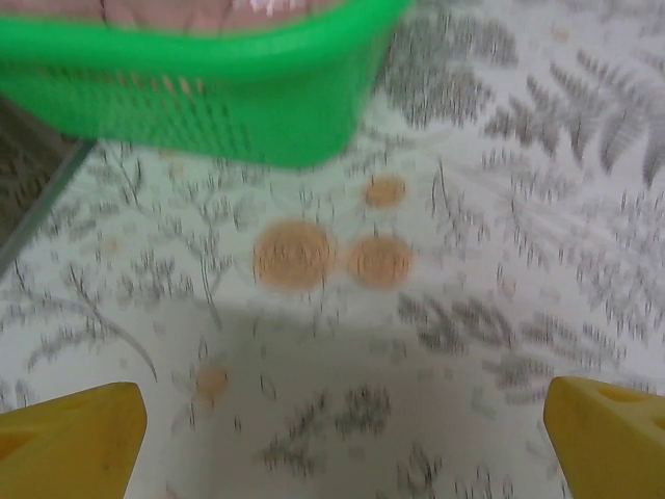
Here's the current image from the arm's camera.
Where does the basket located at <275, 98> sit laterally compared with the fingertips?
left: 2.5 cm
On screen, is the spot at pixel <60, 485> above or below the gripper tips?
below
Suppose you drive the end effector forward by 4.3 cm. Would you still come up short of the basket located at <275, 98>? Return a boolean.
true
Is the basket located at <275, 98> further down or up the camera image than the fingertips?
up
